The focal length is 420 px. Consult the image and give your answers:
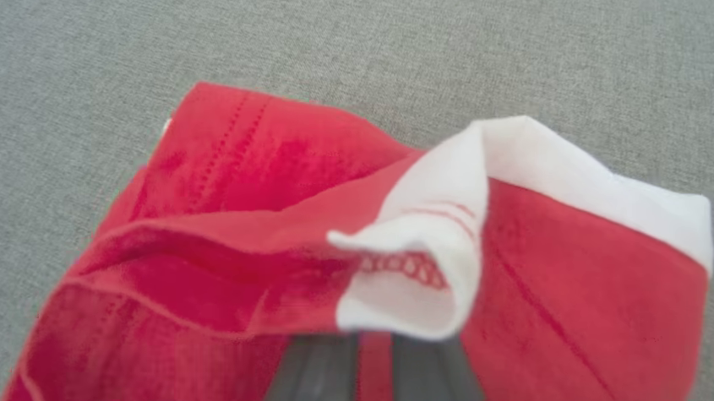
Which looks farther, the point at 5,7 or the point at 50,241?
the point at 5,7

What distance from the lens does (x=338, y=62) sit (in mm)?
179

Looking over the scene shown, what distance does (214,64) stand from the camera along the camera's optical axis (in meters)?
0.186

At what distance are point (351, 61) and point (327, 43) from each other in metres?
0.015

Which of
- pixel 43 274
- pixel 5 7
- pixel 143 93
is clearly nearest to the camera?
pixel 43 274

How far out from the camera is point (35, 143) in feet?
0.602

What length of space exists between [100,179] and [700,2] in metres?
0.272

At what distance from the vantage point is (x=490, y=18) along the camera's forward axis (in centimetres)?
18.0

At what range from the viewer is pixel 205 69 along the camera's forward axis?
0.186m

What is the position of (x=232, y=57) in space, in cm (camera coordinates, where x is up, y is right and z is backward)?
(6.3, -5.4, -18.6)

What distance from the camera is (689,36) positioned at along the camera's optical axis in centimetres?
16.4

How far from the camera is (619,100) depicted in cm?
15.5

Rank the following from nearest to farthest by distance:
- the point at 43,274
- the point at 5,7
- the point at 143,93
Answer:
the point at 43,274
the point at 143,93
the point at 5,7

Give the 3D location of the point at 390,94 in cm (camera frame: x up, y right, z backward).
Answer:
(4.4, 1.4, -16.9)

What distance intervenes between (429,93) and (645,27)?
4.02 inches

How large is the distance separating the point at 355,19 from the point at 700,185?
6.11 inches

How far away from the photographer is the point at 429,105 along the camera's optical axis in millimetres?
165

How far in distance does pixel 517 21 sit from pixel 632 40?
0.162 feet

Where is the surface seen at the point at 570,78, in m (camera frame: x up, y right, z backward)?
(0.050, 0.088, -0.162)

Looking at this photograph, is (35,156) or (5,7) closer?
(35,156)

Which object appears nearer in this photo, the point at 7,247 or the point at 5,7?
the point at 7,247

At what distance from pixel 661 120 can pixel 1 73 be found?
0.292 m

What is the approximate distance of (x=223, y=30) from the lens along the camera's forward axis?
0.194 metres
